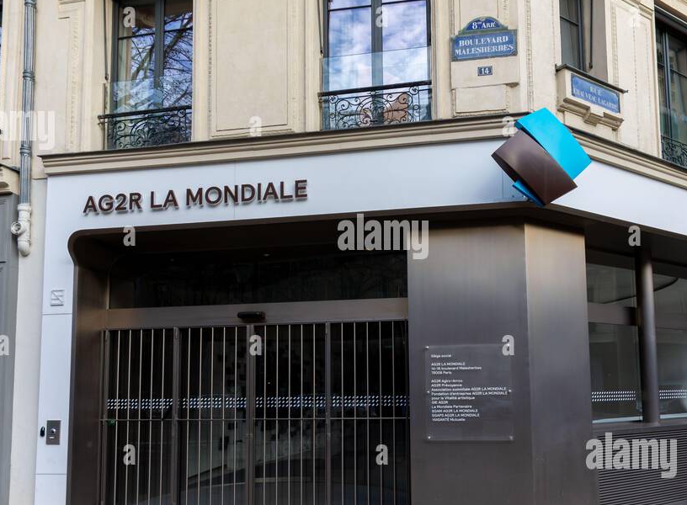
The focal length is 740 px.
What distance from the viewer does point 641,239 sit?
9.16 metres

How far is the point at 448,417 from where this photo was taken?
7577 millimetres

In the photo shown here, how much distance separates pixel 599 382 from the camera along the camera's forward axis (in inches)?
356

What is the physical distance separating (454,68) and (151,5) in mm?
4262

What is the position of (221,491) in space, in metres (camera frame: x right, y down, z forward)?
(-1.47, 2.88, 8.91)

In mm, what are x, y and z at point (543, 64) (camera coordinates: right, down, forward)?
(2199, -2064, 8096)

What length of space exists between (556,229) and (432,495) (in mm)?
3155

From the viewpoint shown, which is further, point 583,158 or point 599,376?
point 599,376

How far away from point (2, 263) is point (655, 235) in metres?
8.02

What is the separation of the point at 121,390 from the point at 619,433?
601cm

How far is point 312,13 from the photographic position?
8.69 metres

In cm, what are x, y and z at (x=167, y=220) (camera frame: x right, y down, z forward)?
(-201, -37, 860)

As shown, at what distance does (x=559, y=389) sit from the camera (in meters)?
7.71

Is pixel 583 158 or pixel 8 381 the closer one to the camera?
pixel 583 158

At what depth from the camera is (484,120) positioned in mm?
7718

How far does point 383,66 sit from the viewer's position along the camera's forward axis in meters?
8.62

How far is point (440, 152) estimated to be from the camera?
7.83 meters

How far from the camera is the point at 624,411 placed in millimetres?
9266

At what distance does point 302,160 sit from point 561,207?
112 inches

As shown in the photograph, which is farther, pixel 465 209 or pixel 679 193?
pixel 679 193

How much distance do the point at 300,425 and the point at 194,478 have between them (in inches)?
62.2
